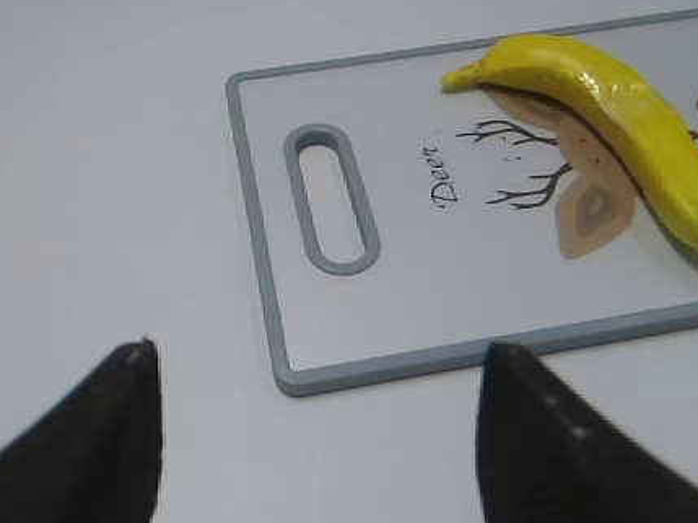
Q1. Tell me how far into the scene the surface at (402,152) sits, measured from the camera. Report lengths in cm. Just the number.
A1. 47.2

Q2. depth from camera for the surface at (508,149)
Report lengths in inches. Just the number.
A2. 18.6

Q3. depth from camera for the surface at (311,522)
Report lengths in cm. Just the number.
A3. 35.1

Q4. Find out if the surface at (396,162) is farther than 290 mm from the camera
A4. Yes

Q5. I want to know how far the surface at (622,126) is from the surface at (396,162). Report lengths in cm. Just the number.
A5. 12.5

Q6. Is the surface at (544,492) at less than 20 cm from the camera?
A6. Yes

